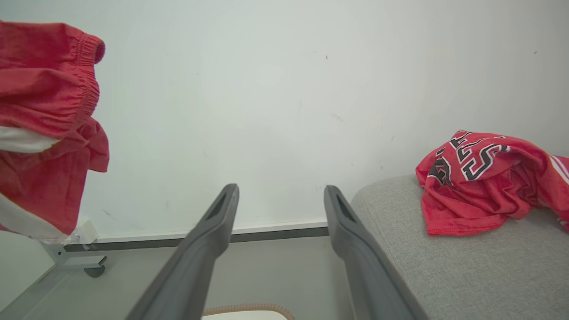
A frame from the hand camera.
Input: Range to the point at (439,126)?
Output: 619 millimetres
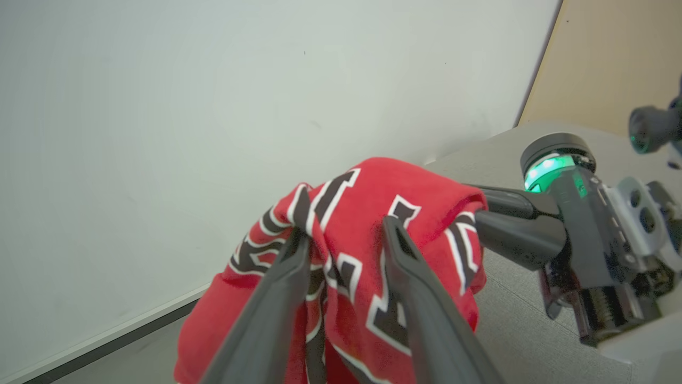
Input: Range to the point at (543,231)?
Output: 137 millimetres
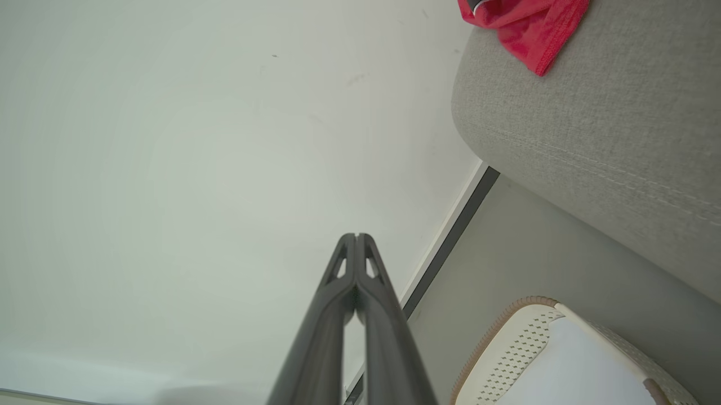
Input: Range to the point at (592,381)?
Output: 356 millimetres
